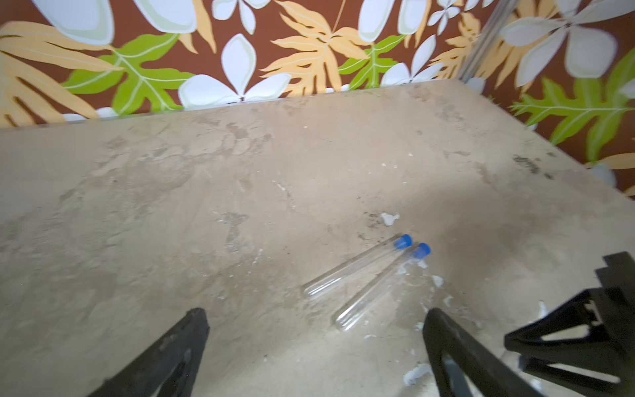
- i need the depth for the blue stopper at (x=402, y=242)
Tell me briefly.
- 30.0 centimeters.
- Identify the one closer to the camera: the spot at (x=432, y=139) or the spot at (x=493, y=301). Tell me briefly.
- Going with the spot at (x=493, y=301).
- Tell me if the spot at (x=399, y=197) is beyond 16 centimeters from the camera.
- yep
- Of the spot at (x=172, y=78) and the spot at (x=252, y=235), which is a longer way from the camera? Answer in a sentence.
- The spot at (x=172, y=78) is farther.
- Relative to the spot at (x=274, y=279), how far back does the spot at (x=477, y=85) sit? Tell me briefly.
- Something like 47.6 centimeters.
